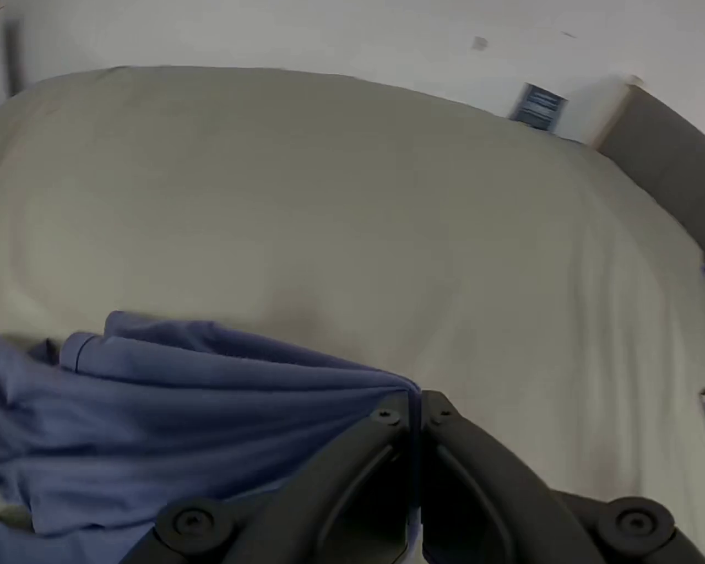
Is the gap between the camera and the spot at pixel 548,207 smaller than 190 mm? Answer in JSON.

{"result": false}

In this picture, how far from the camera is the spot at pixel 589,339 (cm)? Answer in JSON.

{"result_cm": 29.9}

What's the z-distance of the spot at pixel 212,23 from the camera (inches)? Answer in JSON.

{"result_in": 23.4}

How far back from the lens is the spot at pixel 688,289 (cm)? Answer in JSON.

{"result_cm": 40.5}

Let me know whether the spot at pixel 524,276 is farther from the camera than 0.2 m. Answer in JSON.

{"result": true}

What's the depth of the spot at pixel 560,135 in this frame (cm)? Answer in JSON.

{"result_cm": 88.4}

